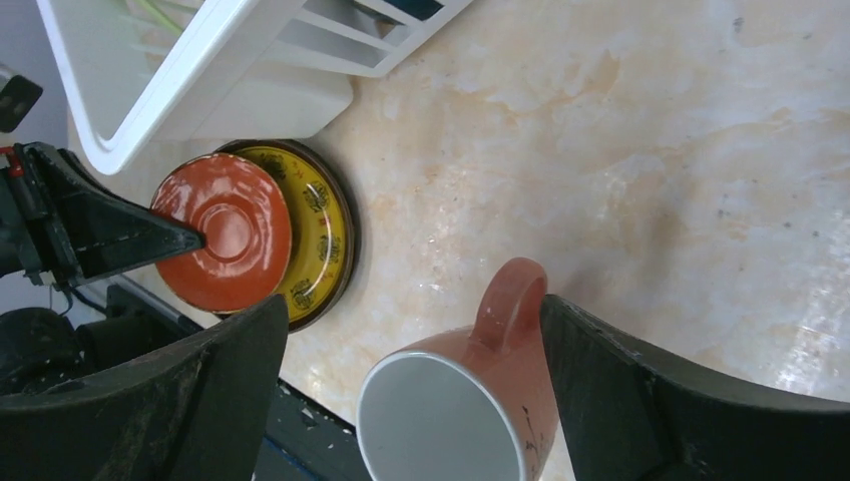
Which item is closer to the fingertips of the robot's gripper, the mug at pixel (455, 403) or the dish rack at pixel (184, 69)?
the mug
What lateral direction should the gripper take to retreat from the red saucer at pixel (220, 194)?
right
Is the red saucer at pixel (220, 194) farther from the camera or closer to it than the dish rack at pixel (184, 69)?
farther
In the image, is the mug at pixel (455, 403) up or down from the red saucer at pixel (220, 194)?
down
